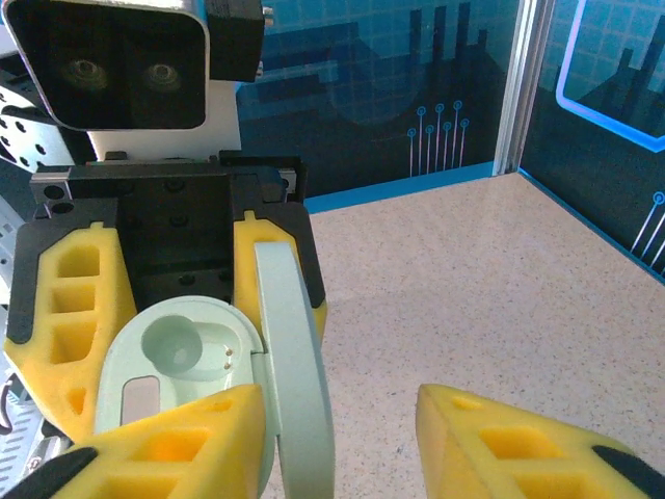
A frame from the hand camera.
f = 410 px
At what distance from the camera does the point at (402, 399) appear?
45.2 cm
Along the camera's depth axis, how much farther is the point at (347, 403) than the point at (285, 161)?
27.9 cm
Is the point at (151, 332) nearer the camera than the point at (328, 364), or is it the reverse?
The point at (151, 332)
